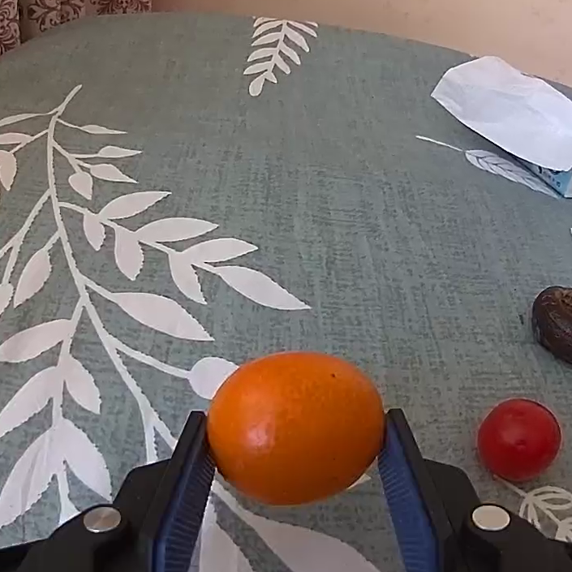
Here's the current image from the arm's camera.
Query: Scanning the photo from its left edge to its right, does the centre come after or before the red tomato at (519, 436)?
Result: Before
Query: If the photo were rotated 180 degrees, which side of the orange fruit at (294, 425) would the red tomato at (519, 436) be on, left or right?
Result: Left
